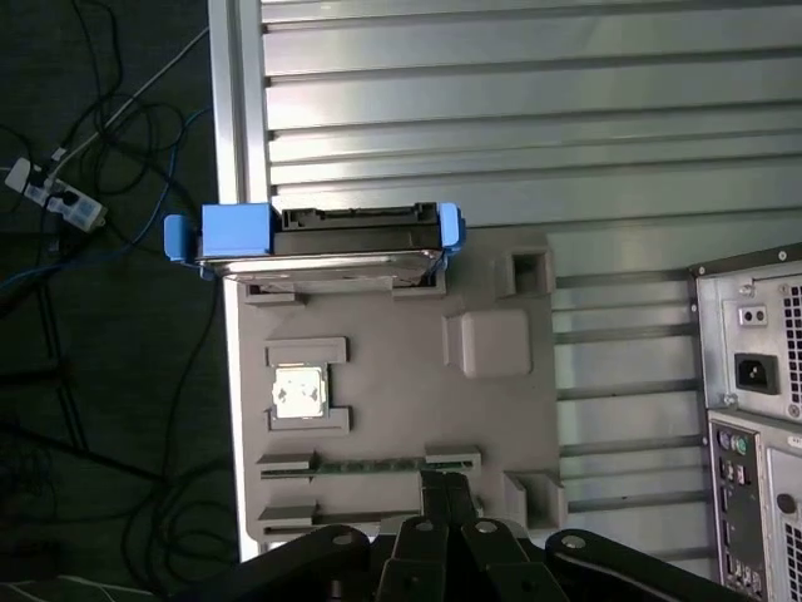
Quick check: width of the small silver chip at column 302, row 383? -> Close to 35mm.
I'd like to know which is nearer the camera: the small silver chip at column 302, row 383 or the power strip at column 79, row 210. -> It looks like the small silver chip is nearer.
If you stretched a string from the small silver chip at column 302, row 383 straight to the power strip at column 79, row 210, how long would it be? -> It comes to 1069mm.
